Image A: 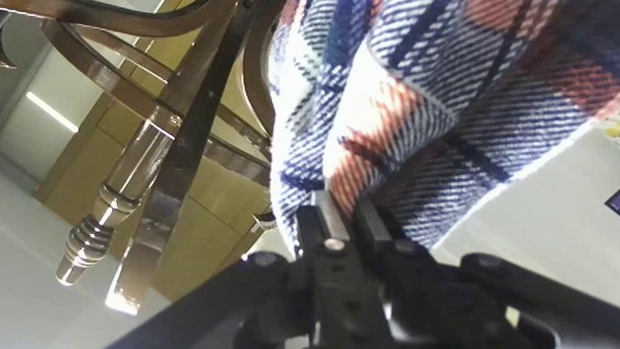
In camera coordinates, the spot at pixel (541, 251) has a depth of 2.43 m.
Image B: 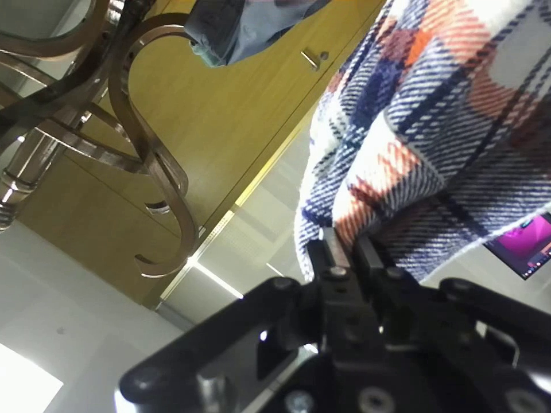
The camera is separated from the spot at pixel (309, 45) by 2.30 m.
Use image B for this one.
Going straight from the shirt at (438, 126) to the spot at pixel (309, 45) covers 2.36 m.
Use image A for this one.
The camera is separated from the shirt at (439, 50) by 0.14 m.
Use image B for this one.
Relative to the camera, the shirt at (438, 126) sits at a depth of 0.13 m.
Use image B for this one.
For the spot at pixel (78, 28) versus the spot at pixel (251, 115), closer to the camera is the spot at pixel (78, 28).
